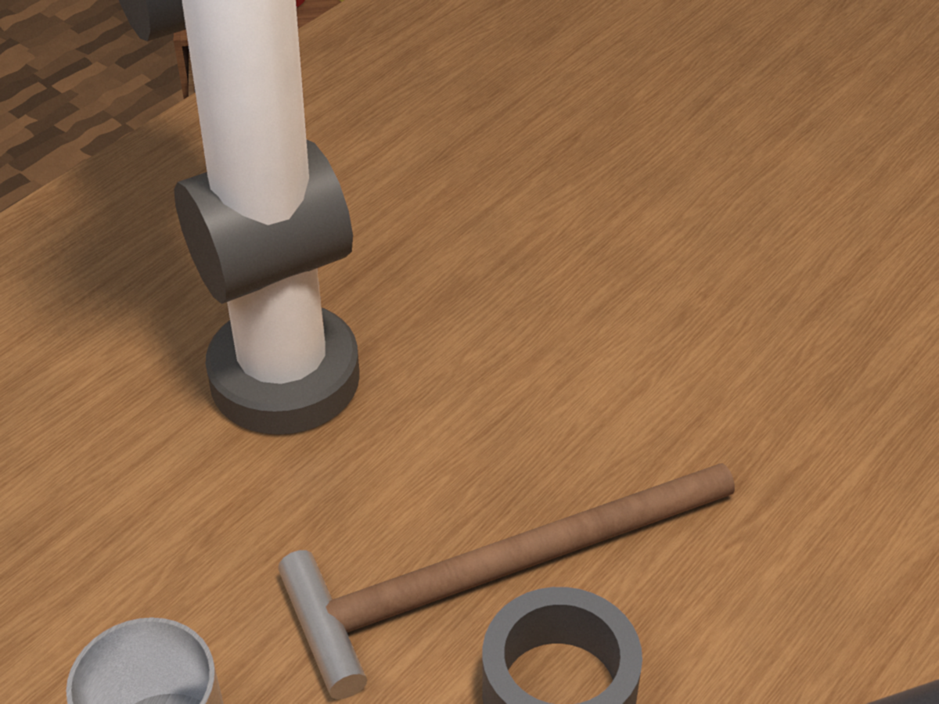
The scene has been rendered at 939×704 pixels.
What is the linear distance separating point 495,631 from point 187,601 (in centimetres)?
23.1

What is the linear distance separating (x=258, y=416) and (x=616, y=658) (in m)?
0.341

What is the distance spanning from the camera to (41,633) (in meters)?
1.033

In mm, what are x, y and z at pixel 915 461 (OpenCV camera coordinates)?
(343, 85, 1138)

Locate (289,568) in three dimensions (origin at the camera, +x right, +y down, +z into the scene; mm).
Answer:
(-126, 152, 1041)

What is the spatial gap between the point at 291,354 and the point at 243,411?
0.060m

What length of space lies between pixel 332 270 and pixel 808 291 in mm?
411

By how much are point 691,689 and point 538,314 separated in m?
0.373

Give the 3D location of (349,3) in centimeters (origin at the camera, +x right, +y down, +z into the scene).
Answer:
(-12.8, -37.2, 157.8)

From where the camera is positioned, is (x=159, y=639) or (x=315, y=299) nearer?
(x=159, y=639)

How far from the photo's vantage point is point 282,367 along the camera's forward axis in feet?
3.730

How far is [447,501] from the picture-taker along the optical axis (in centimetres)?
111.3

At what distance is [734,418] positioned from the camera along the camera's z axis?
3.837ft

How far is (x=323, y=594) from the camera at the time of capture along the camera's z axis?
102.6 centimetres

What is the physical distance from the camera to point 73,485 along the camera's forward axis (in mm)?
1125

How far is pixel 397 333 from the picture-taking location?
1.236 m

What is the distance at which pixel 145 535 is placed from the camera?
1092 mm

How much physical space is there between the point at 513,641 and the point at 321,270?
1.402ft

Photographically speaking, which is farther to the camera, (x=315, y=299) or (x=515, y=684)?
(x=315, y=299)

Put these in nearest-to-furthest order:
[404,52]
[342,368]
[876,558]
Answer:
[876,558]
[342,368]
[404,52]

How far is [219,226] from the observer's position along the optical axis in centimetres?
101.7

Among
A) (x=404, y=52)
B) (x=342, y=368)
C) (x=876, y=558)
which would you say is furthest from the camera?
(x=404, y=52)

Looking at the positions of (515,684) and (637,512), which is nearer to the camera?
(515,684)
